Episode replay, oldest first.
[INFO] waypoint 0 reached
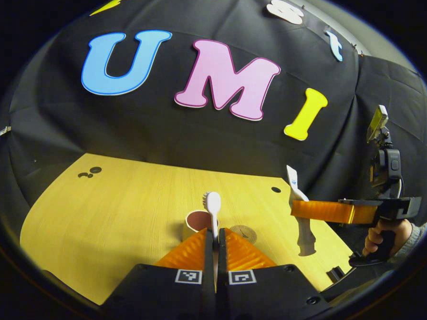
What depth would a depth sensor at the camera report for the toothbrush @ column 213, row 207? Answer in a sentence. From the viewpoint of this photo, the toothbrush @ column 213, row 207 is 14.0 cm away.
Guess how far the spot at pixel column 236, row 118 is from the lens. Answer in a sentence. The distance between the lens and the spot at pixel column 236, row 118 is 59.3 cm.
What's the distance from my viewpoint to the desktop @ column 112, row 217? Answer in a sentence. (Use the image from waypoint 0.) Looking through the camera, the desktop @ column 112, row 217 is about 33.0 cm away.
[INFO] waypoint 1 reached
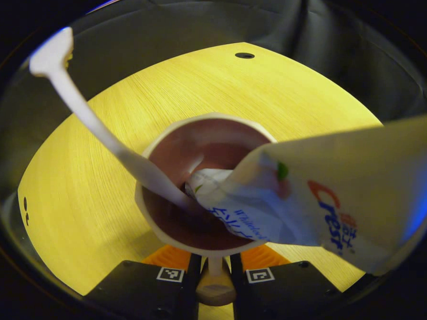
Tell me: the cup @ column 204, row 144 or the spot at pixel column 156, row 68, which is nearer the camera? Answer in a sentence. Between the cup @ column 204, row 144 and the spot at pixel column 156, row 68, the one that comes first in depth is the cup @ column 204, row 144.
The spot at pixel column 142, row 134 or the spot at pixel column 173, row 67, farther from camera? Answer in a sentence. Of the spot at pixel column 142, row 134 and the spot at pixel column 173, row 67, the more remote from the camera is the spot at pixel column 173, row 67.
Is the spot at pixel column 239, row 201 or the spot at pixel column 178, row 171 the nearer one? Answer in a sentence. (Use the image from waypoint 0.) Of the spot at pixel column 239, row 201 and the spot at pixel column 178, row 171, nearest the camera position is the spot at pixel column 239, row 201.
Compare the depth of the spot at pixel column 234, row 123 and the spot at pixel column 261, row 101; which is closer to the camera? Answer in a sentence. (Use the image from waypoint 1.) Of the spot at pixel column 234, row 123 and the spot at pixel column 261, row 101, the camera is closer to the spot at pixel column 234, row 123.
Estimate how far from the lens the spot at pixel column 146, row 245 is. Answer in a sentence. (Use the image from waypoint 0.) The spot at pixel column 146, row 245 sits 29.2 cm from the camera.
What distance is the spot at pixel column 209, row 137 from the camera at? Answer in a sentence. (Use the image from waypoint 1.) The spot at pixel column 209, row 137 appears at a camera distance of 9.6 cm.
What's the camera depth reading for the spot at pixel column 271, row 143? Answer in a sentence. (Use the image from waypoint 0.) From where the picture was taken, the spot at pixel column 271, row 143 is about 68.3 cm away.
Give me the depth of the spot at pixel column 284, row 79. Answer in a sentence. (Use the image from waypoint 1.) From where the picture was taken, the spot at pixel column 284, row 79 is about 26.8 cm away.
